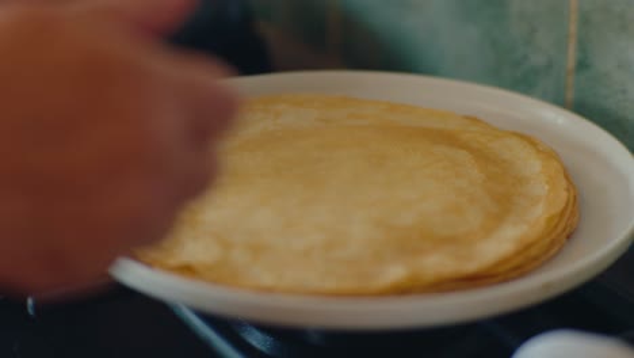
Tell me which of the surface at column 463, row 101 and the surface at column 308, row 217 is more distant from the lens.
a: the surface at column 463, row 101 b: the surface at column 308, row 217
a: the surface at column 463, row 101

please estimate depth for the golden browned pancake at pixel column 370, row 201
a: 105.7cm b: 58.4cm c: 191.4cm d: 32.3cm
b: 58.4cm

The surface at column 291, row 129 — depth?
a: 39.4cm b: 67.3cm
b: 67.3cm

